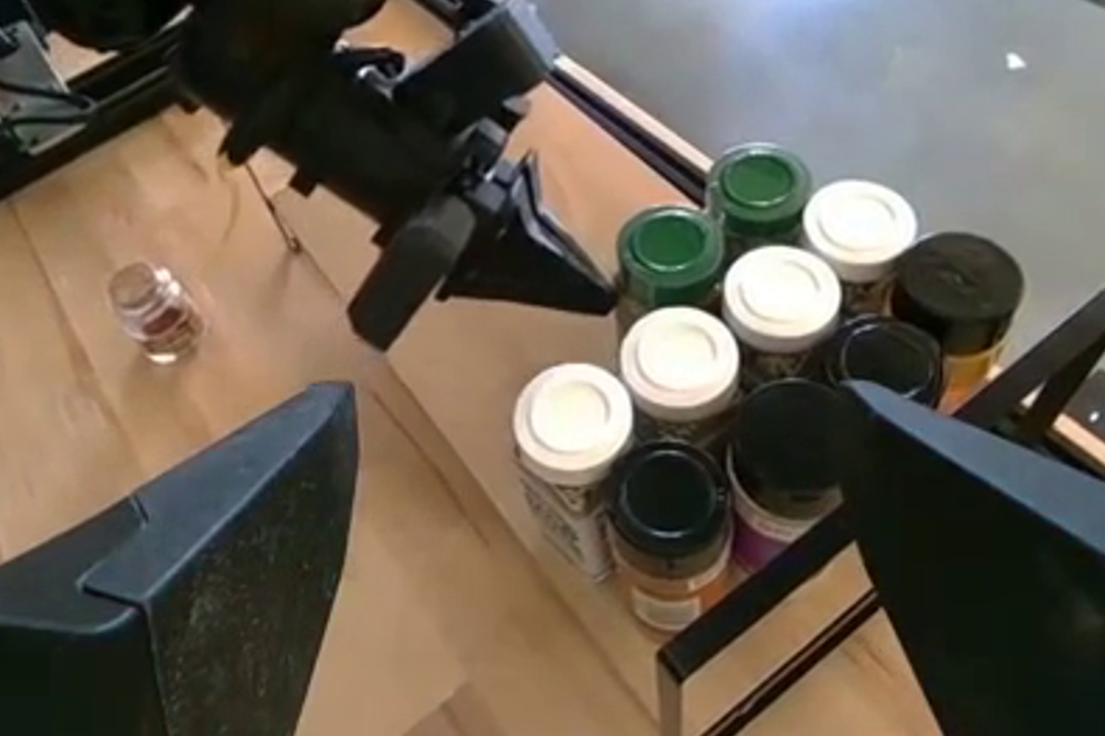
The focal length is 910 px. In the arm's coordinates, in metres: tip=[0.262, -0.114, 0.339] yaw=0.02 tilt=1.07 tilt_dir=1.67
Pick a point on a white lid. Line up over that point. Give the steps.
White lid: at (781, 289)
Where the gripper would land: below the image
Offset right in the image ≈ 0.066 m
Offset up in the image ≈ 0.168 m
Image right, in the arm's axes = (cos(yaw), sin(yaw)) = (cos(0.02), sin(0.02)) = (1.000, 0.020)
Image up, in the arm's axes = (-sin(yaw), cos(yaw)) = (-0.020, 1.000)
Move = offset right × image right + offset up × image up = 0.066 × (1.000, 0.020) + 0.168 × (-0.020, 1.000) = (0.063, 0.169) m
Goal = tip + move = (0.262, -0.114) + (0.063, 0.169) = (0.325, 0.055) m
Length of the move = √(0.063² + 0.169²) = 0.180 m
Lined up before the move (within 0.02 m)? 0.180 ≥ 0.02, so no
